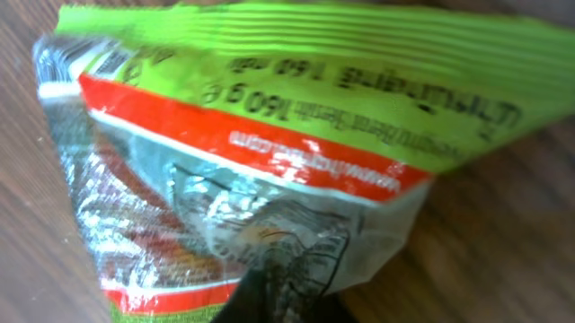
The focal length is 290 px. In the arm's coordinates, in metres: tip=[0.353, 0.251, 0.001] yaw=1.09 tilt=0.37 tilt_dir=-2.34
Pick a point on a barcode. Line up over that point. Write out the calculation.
Barcode: at (119, 56)
Going straight down, the gripper lands at: (295, 246)
Offset right in the picture ≈ -0.061 m
Offset up in the picture ≈ 0.065 m
Picture right, in the arm's axes = (cos(yaw), sin(yaw)) = (cos(1.09), sin(1.09)) = (0.462, 0.887)
Picture up, in the arm's axes = (-sin(yaw), cos(yaw)) = (-0.887, 0.462)
Move = offset right × picture right + offset up × picture up = -0.061 × (0.462, 0.887) + 0.065 × (-0.887, 0.462) = (-0.086, -0.024) m
New position = tip + move = (0.353, 0.251) + (-0.086, -0.024) = (0.267, 0.227) m
Distance to move = √((-0.086)² + (-0.024)²) = 0.089 m
Already lined up (within 0.02 m)? 0.089 ≥ 0.02, so no
